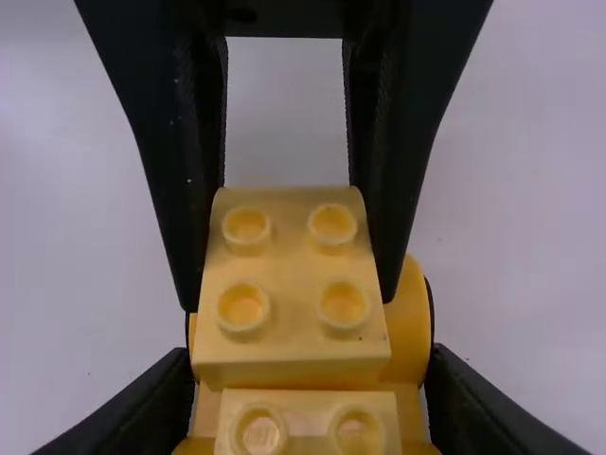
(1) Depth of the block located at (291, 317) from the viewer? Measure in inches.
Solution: The block located at (291, 317) has a depth from the camera of 2.5in.
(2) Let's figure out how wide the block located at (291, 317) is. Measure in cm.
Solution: The real width of the block located at (291, 317) is roughly 3.3cm.
